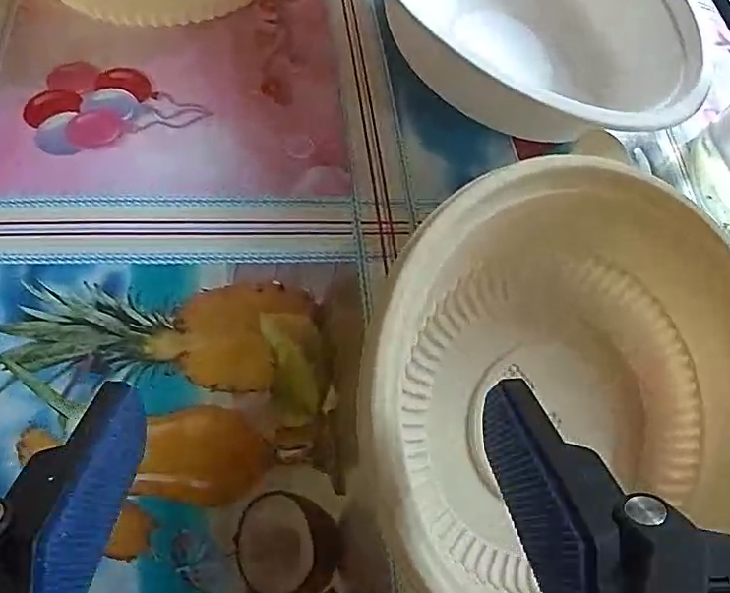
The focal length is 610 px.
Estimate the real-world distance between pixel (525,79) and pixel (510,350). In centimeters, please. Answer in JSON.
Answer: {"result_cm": 11.9}
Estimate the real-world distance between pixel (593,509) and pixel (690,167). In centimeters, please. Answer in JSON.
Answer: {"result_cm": 22.3}
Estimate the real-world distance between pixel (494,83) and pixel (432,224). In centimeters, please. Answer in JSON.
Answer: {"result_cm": 5.5}
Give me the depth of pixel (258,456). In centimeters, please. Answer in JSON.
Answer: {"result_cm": 16.7}
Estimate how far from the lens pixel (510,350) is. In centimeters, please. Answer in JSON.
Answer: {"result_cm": 19.4}
